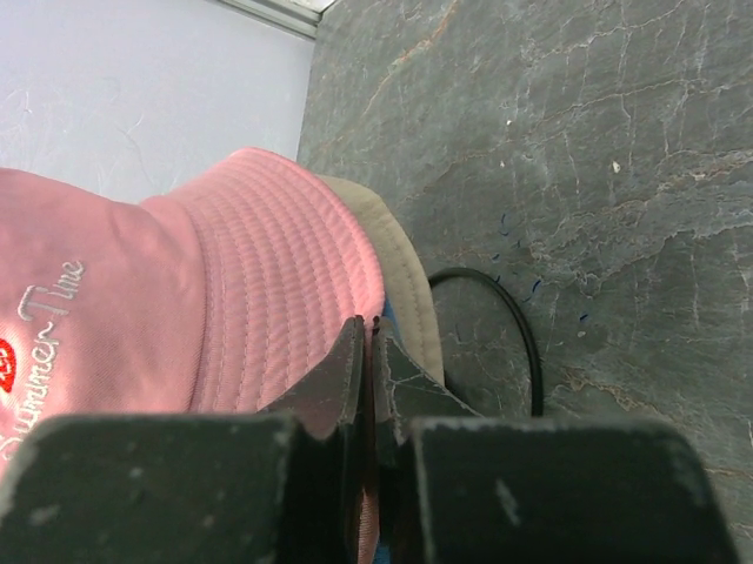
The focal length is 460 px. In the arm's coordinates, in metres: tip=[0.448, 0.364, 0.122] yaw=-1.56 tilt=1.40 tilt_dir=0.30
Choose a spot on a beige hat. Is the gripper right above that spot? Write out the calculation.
Beige hat: pixel (406, 284)
Going straight down, the gripper lands at: (583, 363)
Error right in the picture ≈ -0.015 m
Error up in the picture ≈ 0.027 m
Picture right, in the arm's axes = (cos(yaw), sin(yaw)) = (cos(-1.56), sin(-1.56)) = (0.011, -1.000)
Picture up, in the arm's axes = (-sin(yaw), cos(yaw)) = (1.000, 0.011)
Move = error right × picture right + error up × picture up = -0.015 × (0.011, -1.000) + 0.027 × (1.000, 0.011) = (0.027, 0.015) m
Goal = tip + move = (0.448, 0.364) + (0.027, 0.015) = (0.475, 0.379) m
Distance to move = √(0.027² + 0.015²) = 0.031 m
Lined up (within 0.02 m)? 0.031 ≥ 0.02, so no
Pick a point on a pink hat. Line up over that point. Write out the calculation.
Pink hat: pixel (197, 299)
Going straight down, the gripper lands at: (583, 363)
Error right in the picture ≈ -0.038 m
Error up in the picture ≈ 0.015 m
Picture right, in the arm's axes = (cos(yaw), sin(yaw)) = (cos(-1.56), sin(-1.56)) = (0.011, -1.000)
Picture up, in the arm's axes = (-sin(yaw), cos(yaw)) = (1.000, 0.011)
Move = error right × picture right + error up × picture up = -0.038 × (0.011, -1.000) + 0.015 × (1.000, 0.011) = (0.015, 0.038) m
Goal = tip + move = (0.448, 0.364) + (0.015, 0.038) = (0.463, 0.402) m
Distance to move = √(0.015² + 0.038²) = 0.041 m
Already lined up (within 0.02 m)? 0.041 ≥ 0.02, so no
